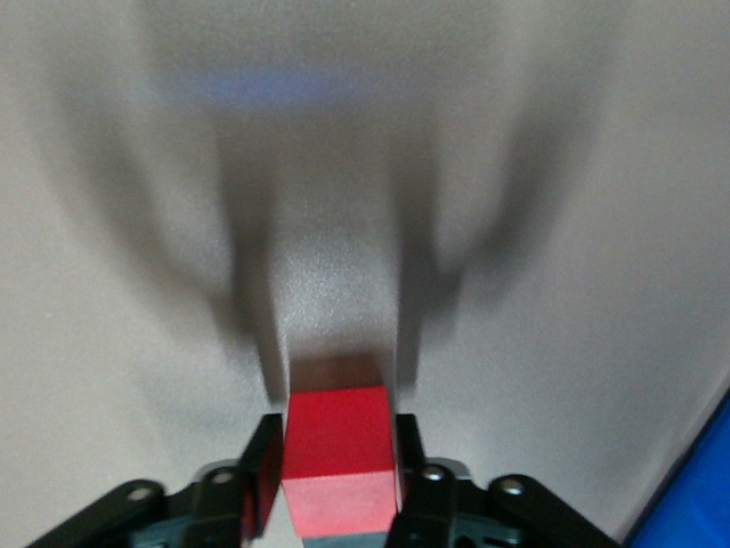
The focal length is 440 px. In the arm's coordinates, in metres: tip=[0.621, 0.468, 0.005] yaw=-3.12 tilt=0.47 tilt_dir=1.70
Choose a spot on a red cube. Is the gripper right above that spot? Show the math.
Red cube: pixel (338, 474)
Going straight down, the gripper lands at: (338, 436)
Gap right in the picture ≈ 0.000 m
Gap up in the picture ≈ 0.019 m, ignoring height (the point only appears below the landing spot because of the viewpoint)
Picture right, in the arm's axes = (cos(yaw), sin(yaw)) = (cos(-3.12), sin(-3.12)) = (-1.000, -0.022)
Picture up, in the arm's axes = (-sin(yaw), cos(yaw)) = (0.022, -1.000)
Move = gap right × picture right + gap up × picture up = 0.000 × (-1.000, -0.022) + 0.019 × (0.022, -1.000) = (0.000, -0.019) m
New position = tip + move = (0.621, 0.468) + (0.000, -0.019) = (0.621, 0.449) m
Distance to move = √(0.000² + (-0.019)²) = 0.019 m
Lined up (within 0.02 m)? 0.019 < 0.02, so yes
